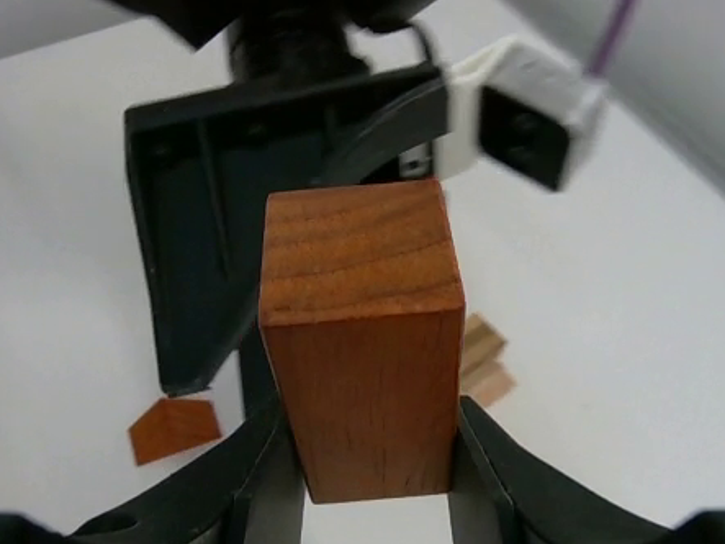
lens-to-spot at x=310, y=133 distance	0.204 meters.
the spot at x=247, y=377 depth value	0.272 meters.
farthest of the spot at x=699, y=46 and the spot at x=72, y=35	The spot at x=72, y=35.
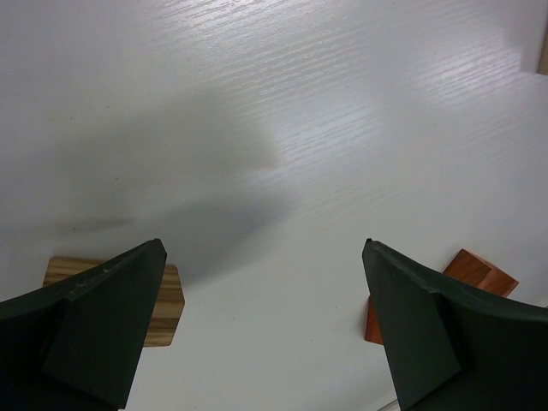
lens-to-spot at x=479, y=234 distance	0.287 meters.
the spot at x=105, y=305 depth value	0.098 meters.
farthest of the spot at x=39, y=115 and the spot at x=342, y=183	The spot at x=342, y=183.
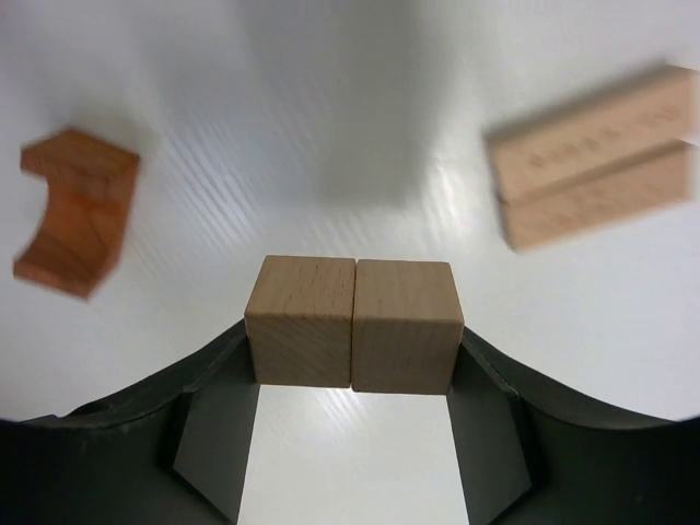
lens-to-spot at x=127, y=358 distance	0.234 meters.
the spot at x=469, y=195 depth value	0.187 meters.
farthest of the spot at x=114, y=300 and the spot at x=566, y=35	The spot at x=114, y=300.
